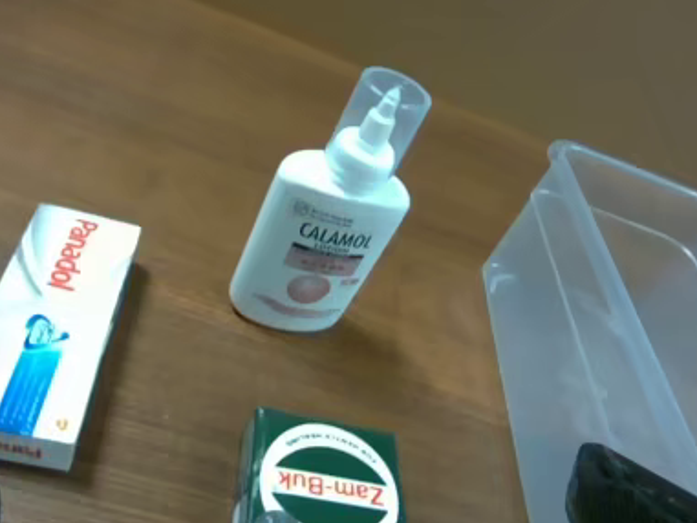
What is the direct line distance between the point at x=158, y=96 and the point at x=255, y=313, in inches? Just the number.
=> 8.3
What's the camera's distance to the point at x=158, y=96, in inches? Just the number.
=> 16.6
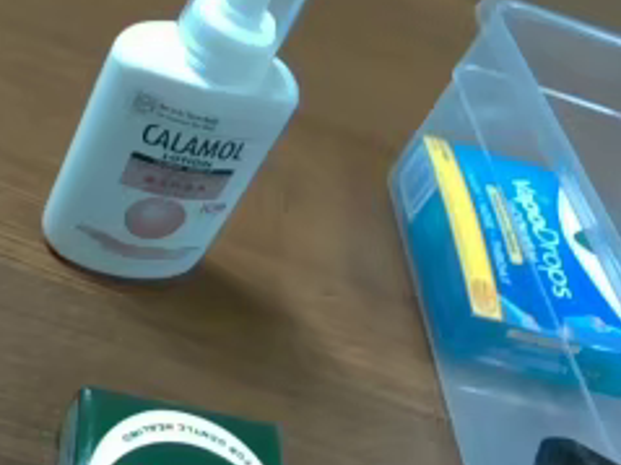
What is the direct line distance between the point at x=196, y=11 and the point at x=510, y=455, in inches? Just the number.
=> 8.0
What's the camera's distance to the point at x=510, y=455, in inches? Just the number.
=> 13.3
